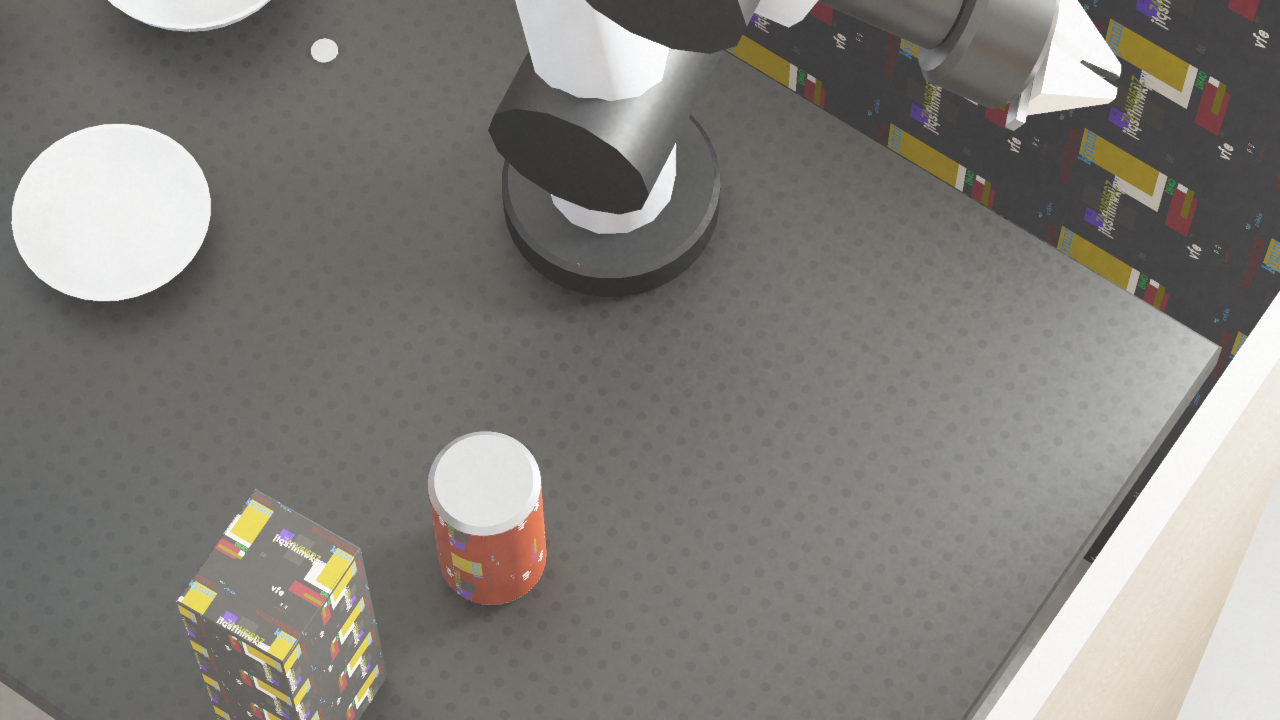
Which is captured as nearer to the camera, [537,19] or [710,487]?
[537,19]

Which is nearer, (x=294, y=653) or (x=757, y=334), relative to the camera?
(x=294, y=653)

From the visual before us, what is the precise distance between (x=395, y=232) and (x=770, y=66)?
0.525 metres

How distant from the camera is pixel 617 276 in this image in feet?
7.189

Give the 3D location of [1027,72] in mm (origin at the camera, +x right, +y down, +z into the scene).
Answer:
(200, -148, 1803)

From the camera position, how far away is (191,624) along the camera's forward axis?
1.934m

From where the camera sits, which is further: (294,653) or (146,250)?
(146,250)

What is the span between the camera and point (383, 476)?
7.118 feet

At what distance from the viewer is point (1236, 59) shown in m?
2.262

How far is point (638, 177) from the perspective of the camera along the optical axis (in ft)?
6.771

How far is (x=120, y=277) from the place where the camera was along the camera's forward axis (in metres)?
2.222

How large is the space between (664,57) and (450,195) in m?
0.243

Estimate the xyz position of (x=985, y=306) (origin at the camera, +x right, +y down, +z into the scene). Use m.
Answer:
(0.219, -0.034, 2.217)

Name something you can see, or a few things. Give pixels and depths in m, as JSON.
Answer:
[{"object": "coin", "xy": [324, 51], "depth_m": 2.294}, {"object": "can", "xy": [488, 517], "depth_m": 2.026}]

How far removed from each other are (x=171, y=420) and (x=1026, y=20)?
0.663m

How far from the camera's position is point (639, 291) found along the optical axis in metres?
2.214

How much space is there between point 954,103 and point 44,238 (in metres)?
0.694

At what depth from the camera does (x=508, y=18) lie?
230.6 centimetres
